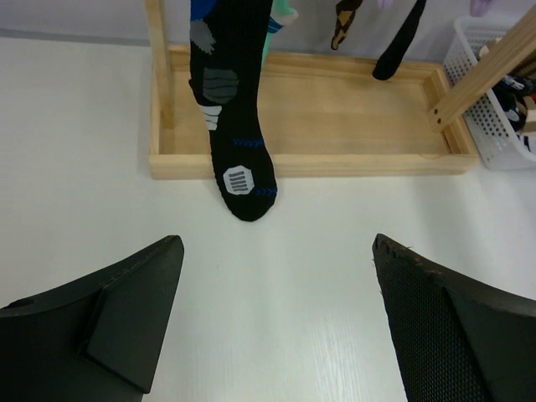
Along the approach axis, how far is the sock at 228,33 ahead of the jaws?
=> 264 millimeters
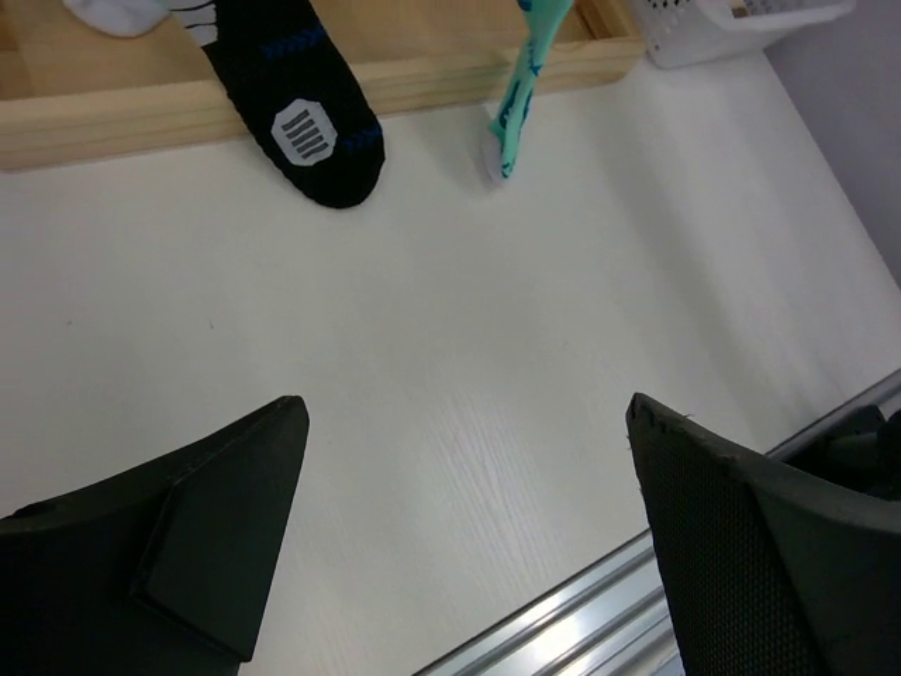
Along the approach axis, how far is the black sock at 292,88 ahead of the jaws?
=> 301 millimeters
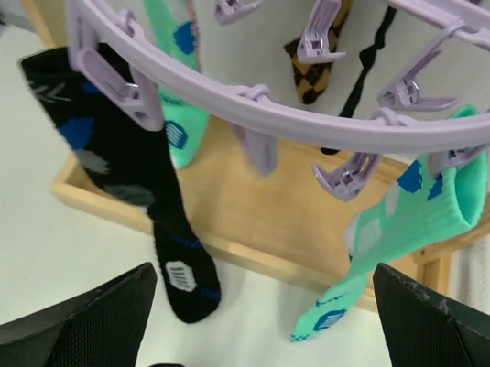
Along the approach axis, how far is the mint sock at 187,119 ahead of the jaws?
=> 375 millimeters
